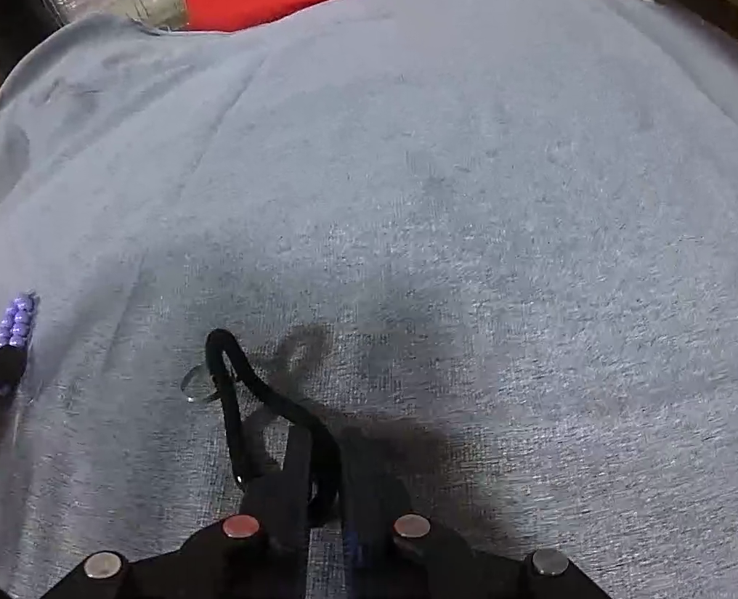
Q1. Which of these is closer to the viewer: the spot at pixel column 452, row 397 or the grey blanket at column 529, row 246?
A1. the spot at pixel column 452, row 397

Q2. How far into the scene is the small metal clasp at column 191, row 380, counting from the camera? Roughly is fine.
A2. 6 inches

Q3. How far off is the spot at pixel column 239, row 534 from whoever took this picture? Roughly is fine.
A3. 3 inches

